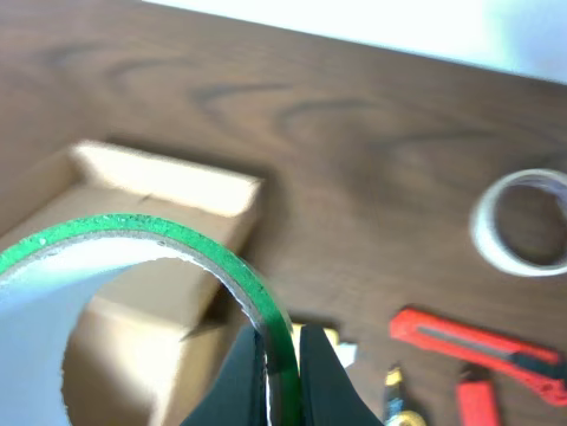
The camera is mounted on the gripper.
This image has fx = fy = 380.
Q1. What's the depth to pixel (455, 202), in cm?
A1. I'd estimate 34.8 cm.

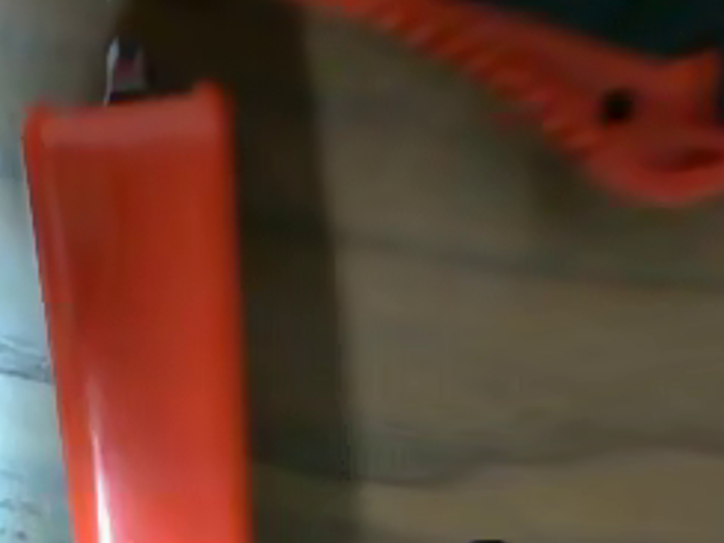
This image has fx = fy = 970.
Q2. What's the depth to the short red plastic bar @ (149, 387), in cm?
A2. I'd estimate 10.5 cm.

